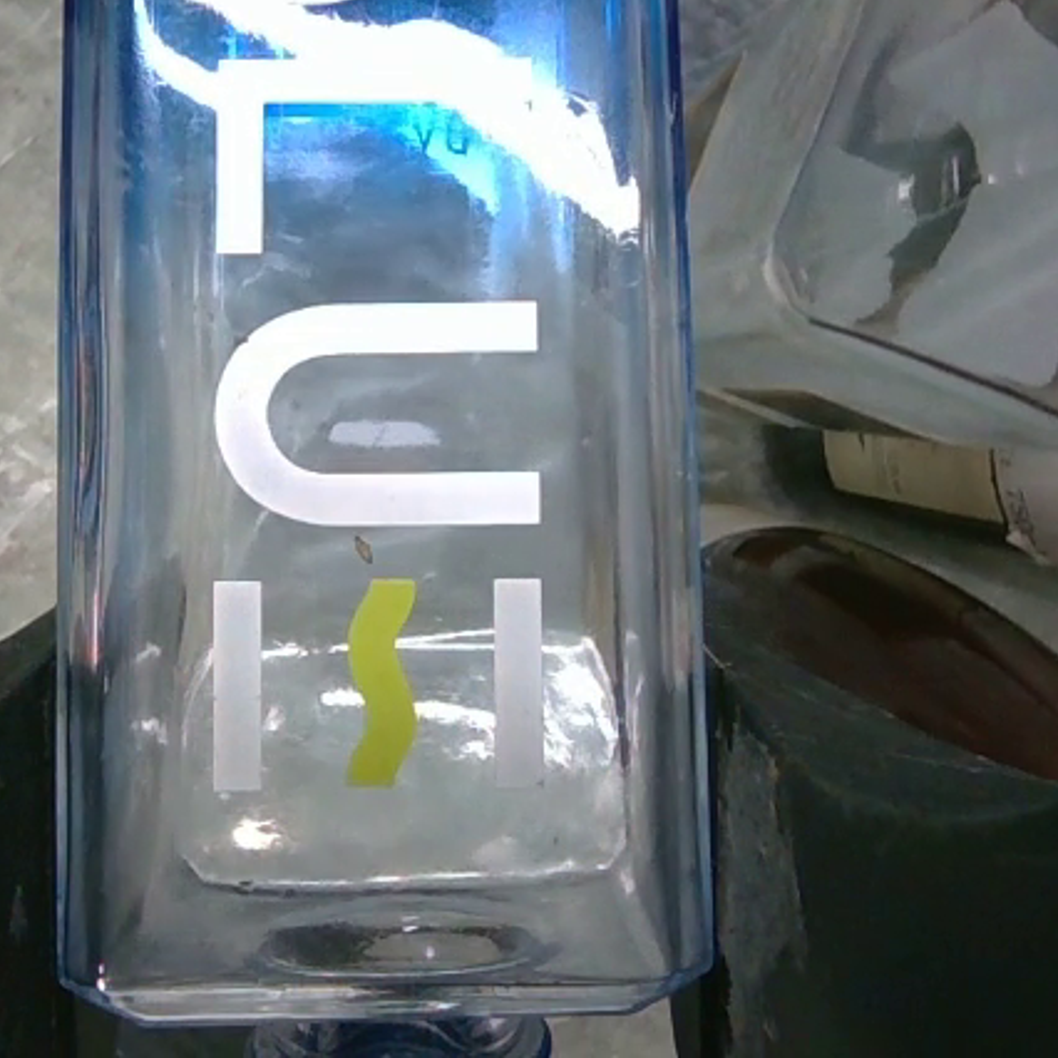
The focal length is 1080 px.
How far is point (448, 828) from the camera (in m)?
0.090
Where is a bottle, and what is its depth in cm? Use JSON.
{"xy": [383, 835], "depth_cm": 9.0}
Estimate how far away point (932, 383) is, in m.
0.144
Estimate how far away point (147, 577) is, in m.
0.094
